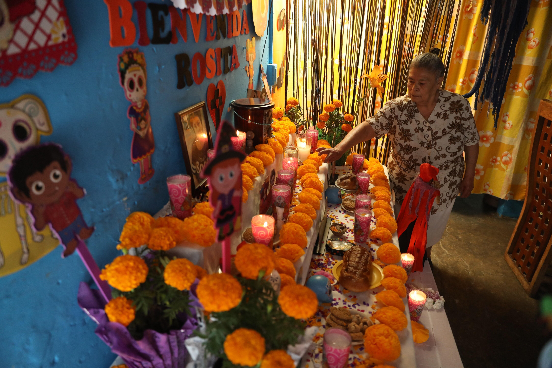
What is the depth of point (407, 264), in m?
1.877
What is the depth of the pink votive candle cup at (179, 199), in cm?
111.2
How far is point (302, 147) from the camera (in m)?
2.139
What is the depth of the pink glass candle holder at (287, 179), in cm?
160.8
